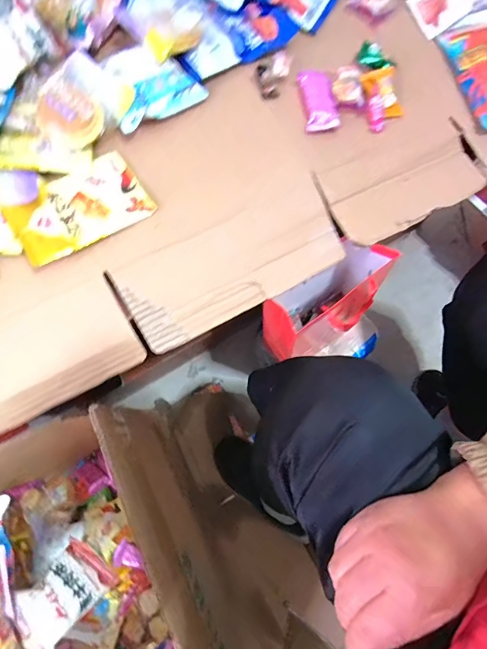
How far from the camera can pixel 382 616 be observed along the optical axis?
261 millimetres

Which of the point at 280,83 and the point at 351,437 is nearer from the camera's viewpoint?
the point at 351,437

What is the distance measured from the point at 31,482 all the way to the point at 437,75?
997 millimetres

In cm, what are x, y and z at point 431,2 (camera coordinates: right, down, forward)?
(27.9, -48.0, 55.9)

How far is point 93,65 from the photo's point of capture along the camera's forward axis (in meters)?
0.467

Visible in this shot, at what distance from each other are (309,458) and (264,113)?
43.3 cm

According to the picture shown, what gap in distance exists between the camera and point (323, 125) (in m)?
0.494

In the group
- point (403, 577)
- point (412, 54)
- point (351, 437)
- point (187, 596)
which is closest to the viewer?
point (403, 577)

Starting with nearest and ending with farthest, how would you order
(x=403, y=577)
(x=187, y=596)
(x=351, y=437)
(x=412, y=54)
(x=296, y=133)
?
(x=403, y=577) → (x=351, y=437) → (x=187, y=596) → (x=296, y=133) → (x=412, y=54)

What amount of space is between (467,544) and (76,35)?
0.687m

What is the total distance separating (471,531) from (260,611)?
1.976 feet

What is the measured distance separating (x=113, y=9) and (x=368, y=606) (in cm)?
71.5

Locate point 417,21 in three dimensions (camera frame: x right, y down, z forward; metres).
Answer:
(0.261, -0.457, 0.565)

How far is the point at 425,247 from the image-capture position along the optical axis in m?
0.961

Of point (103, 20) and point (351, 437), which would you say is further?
point (103, 20)

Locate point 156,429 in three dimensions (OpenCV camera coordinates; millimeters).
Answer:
(-157, 190, 680)

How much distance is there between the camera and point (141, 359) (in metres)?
0.447

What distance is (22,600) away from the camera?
13.88 inches

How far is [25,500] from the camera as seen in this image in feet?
2.410

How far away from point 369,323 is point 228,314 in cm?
39.8

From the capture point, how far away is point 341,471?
12.97 inches

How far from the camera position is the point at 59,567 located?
388mm

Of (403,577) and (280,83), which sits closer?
(403,577)
